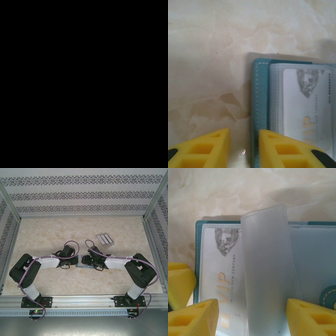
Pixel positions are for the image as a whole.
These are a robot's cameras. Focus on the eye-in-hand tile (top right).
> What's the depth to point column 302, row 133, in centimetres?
11
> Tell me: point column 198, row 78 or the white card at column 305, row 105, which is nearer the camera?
point column 198, row 78
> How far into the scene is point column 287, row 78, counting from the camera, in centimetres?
10
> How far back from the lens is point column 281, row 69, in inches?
4
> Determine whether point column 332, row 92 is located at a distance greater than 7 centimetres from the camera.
yep
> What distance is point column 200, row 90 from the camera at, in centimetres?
9
